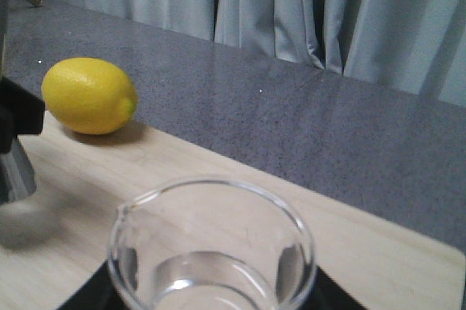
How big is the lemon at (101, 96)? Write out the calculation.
Actual span ≈ 7.8 cm
Opposite edges: (42, 96), (136, 96)
Span in pixels = 136 - 42 = 94 px
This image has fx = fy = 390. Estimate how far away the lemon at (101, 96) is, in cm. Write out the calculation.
Distance from the camera = focal length · actual span / span in pixels = 390 · 7.8 / 94 = 32.4 cm
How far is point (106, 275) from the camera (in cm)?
9.6
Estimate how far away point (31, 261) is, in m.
0.233
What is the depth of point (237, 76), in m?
0.556
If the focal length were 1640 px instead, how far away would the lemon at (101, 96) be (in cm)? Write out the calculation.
Distance from the camera = focal length · actual span / span in pixels = 1640 · 7.8 / 94 = 136.1 cm
